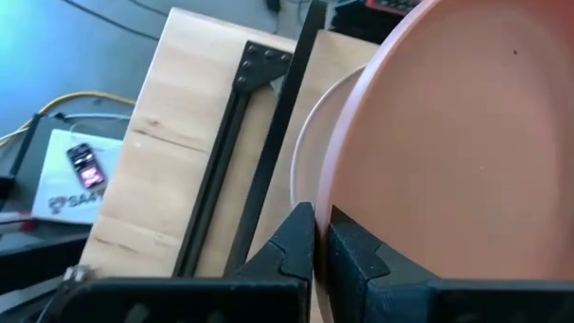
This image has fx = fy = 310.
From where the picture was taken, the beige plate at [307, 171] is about 0.224 metres away.
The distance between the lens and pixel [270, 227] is 0.223 metres.
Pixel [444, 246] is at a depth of 0.134 metres.
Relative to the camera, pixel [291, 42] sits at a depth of 0.378 metres.
